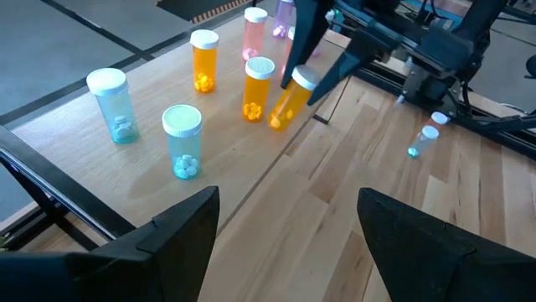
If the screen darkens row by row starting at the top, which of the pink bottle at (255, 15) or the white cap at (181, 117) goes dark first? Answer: the pink bottle
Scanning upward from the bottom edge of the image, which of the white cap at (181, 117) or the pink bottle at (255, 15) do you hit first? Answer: the white cap
